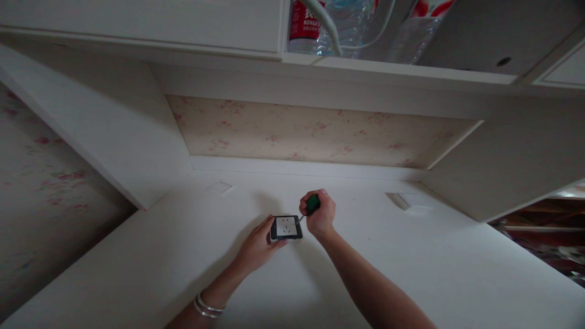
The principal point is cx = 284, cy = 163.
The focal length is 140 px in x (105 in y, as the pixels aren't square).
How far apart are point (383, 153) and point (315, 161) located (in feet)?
1.072

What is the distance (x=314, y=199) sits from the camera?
0.287 m

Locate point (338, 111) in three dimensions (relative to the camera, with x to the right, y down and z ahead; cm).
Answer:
(19.8, -25.3, 52.0)

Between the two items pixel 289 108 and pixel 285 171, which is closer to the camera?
pixel 289 108

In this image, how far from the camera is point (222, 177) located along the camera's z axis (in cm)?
62.6

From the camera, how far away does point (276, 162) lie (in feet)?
2.244

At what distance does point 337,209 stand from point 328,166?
25.5cm

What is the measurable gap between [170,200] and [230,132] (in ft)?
1.318

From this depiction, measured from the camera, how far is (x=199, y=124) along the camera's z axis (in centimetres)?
55.9

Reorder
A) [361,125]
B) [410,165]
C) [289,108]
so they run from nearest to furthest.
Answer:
[289,108], [361,125], [410,165]

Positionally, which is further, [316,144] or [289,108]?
[316,144]

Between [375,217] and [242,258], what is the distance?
1.732ft

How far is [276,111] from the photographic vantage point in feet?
1.693

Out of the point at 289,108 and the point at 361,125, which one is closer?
the point at 289,108

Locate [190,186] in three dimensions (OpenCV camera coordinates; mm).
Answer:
(-385, 124, 577)

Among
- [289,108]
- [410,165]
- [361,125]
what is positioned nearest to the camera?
[289,108]

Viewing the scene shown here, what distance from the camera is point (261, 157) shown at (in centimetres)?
67.7

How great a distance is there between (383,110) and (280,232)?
635 millimetres

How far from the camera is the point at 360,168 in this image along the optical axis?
0.703m

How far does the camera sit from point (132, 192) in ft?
1.589

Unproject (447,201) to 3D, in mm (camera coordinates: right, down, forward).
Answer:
(736, 225, 637)

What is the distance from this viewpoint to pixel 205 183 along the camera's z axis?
0.594 metres

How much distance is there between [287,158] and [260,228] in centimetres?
40.8
